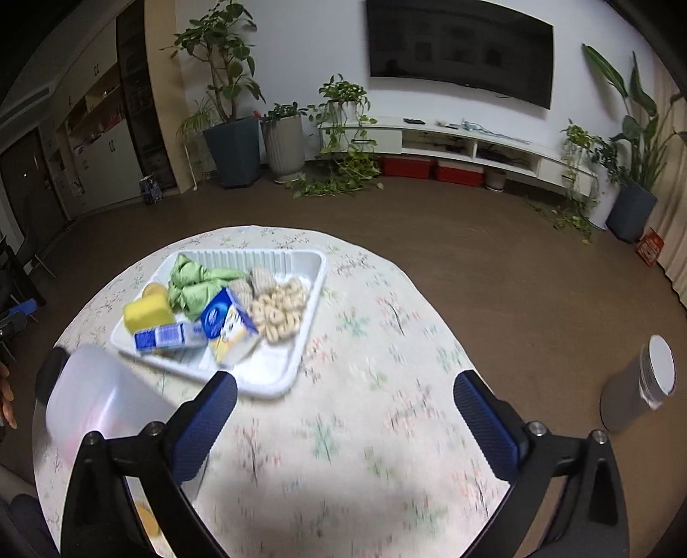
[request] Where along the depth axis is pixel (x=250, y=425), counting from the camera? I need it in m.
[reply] 0.209 m
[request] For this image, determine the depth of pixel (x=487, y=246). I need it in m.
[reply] 1.115 m
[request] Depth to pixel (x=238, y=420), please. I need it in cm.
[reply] 21.1 cm
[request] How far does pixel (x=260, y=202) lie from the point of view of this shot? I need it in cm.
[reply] 155.5 cm
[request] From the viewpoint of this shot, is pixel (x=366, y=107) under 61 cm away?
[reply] No
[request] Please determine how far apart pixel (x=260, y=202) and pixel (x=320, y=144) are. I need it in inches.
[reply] 21.9 in
